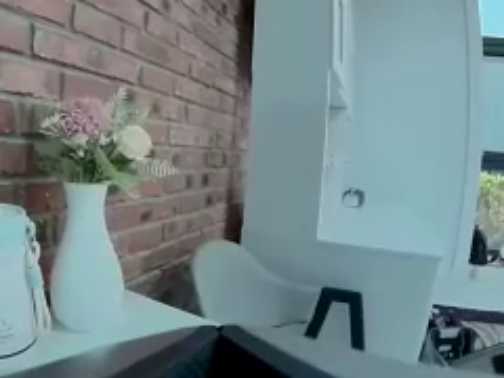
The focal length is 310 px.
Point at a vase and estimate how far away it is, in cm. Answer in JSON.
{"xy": [87, 276], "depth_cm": 38.4}
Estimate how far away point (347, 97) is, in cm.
146.3
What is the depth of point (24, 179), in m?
0.422
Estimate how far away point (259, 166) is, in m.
0.973
